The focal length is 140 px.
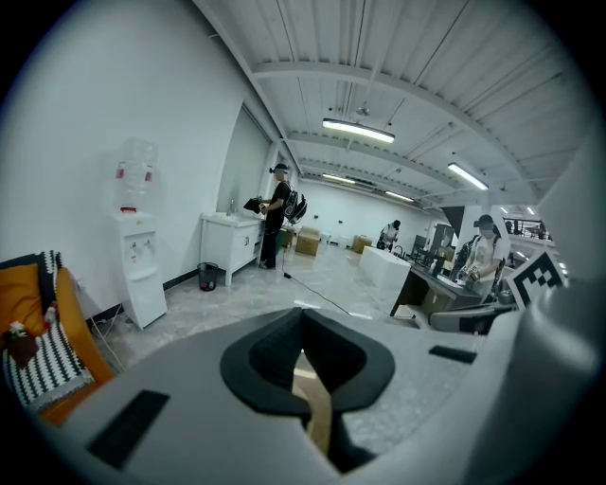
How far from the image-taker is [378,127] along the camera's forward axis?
6.618 ft

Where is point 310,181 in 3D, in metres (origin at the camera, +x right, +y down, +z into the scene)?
(0.353, -2.043, 4.740)

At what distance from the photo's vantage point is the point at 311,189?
476.8cm

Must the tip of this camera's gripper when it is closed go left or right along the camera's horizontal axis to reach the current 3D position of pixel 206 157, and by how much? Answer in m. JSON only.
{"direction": "left", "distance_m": 1.052}

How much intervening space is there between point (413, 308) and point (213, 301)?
2423 mm

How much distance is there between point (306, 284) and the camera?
85.29 inches

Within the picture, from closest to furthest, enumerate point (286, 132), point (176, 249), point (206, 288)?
point (176, 249), point (206, 288), point (286, 132)

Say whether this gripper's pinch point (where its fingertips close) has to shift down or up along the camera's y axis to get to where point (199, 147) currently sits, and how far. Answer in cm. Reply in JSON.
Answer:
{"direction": "up", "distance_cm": 103.2}

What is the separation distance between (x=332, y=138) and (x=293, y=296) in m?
3.369

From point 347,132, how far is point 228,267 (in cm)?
328.4

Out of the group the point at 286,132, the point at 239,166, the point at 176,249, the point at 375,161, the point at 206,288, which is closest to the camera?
the point at 176,249

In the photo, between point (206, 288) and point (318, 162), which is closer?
point (206, 288)

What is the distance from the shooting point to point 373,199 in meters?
4.571

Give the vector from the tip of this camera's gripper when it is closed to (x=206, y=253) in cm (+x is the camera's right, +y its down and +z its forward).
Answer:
(-115.3, 10.7, 147.7)

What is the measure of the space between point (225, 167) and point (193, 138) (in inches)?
31.01

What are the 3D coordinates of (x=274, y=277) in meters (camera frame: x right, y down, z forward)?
(-0.403, 0.576, 2.187)

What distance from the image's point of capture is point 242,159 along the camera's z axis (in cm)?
218.7

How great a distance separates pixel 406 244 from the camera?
4.634 metres

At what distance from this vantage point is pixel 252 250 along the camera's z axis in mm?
2133

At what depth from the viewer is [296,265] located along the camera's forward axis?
2.856 metres

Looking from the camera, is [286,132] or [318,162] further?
[318,162]

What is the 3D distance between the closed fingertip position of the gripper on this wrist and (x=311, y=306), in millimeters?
1705

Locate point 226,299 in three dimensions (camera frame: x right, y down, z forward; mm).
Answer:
(-788, 643, 1388)

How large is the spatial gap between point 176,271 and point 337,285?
7.593 feet

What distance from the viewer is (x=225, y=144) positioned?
1519 mm

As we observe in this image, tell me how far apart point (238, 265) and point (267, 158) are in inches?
101.46

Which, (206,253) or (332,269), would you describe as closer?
(206,253)
